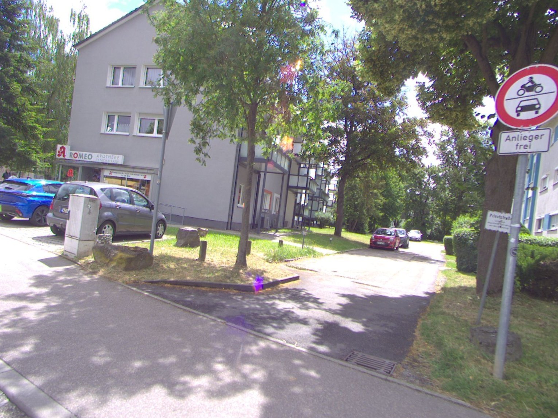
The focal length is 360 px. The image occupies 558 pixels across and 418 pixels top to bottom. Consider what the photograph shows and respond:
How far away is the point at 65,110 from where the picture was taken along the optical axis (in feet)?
95.1

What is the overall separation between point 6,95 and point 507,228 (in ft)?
81.1

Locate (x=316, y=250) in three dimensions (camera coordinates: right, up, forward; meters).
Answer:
(1.51, -1.67, 14.86)

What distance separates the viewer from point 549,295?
9042mm

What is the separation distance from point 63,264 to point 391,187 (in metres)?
52.7

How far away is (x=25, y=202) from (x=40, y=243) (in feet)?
9.83

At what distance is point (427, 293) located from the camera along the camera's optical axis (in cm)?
925

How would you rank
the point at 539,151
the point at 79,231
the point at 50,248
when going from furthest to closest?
the point at 50,248, the point at 79,231, the point at 539,151

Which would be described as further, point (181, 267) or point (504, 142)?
point (181, 267)

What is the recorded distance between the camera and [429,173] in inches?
2290

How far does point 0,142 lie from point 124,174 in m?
7.26

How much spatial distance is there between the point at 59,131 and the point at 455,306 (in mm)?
29438

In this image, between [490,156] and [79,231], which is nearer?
[79,231]

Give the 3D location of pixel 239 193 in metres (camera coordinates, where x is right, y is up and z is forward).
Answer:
(-2.29, 0.86, 20.46)

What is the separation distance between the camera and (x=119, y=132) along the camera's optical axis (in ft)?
70.8

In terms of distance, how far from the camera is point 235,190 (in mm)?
19306

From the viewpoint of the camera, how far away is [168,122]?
715cm

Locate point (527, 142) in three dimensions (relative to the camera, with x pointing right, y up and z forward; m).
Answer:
(2.40, 0.61, 3.66)

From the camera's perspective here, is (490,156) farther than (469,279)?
No

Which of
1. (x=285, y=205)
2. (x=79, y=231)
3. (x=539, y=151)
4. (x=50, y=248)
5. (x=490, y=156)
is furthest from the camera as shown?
(x=285, y=205)

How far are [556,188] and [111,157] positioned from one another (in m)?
25.7

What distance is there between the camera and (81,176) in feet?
69.8

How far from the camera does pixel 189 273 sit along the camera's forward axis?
7.00 metres
